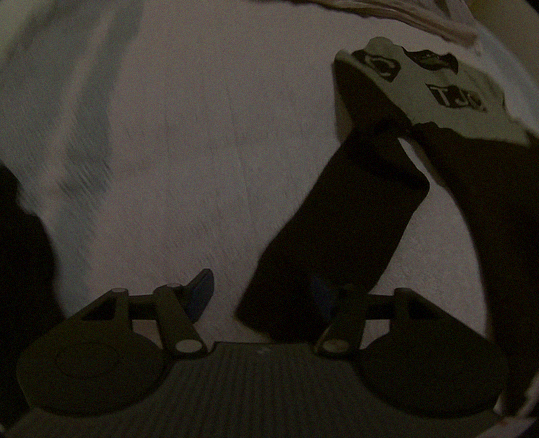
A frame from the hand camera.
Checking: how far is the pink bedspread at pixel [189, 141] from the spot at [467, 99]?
0.477m.

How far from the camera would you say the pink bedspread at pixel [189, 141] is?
0.221m.

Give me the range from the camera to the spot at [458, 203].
0.224m.

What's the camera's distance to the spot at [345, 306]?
0.083m.

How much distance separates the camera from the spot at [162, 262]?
0.181m.

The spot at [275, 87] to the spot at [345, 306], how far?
0.253m.

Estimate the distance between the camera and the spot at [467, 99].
0.311m.

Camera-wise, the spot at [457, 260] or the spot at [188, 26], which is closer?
The spot at [457, 260].

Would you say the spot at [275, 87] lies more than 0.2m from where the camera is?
Yep.

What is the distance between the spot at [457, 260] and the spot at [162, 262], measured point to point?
0.276m.

